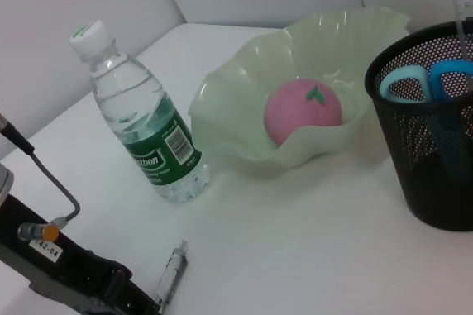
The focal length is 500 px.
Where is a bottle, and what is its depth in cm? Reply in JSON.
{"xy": [139, 111], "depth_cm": 42.3}
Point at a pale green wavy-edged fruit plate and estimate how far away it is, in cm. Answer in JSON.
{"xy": [330, 48], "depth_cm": 51.3}
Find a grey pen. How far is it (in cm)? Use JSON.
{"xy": [178, 263], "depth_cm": 40.9}
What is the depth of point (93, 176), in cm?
60.8
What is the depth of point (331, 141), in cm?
39.1
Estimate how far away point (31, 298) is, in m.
0.480
